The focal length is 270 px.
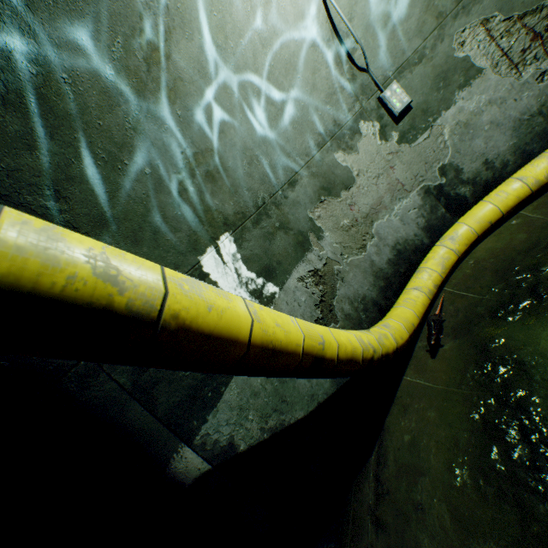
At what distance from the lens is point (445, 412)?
299 cm

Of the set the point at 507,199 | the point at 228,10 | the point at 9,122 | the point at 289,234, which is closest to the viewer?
the point at 9,122

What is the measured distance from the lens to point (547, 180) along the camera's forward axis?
12.9ft

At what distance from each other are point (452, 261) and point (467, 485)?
293cm

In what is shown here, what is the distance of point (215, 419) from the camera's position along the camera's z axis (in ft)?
7.20

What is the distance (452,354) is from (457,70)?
405 cm

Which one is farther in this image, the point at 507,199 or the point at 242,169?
the point at 507,199

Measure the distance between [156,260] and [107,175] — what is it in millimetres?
758

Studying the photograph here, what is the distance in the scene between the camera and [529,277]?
352cm

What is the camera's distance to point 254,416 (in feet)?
8.00

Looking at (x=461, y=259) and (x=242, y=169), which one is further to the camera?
(x=461, y=259)

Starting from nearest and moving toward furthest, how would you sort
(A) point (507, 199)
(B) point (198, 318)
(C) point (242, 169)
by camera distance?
(B) point (198, 318)
(C) point (242, 169)
(A) point (507, 199)

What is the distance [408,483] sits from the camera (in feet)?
8.55

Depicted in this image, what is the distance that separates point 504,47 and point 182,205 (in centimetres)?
496

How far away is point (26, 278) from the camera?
71 cm

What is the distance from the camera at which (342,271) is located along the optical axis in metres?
4.08

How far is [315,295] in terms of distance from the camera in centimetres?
371

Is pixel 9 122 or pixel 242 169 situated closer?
pixel 9 122

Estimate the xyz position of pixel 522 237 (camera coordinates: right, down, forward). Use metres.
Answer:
(3.62, -0.53, 3.98)

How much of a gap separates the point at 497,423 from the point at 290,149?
12.9ft

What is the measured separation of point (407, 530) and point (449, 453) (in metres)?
0.80

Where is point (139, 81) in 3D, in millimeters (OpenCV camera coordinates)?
(-1071, -1526, 2176)

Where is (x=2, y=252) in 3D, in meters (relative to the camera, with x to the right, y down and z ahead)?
(-0.67, -0.05, 0.68)
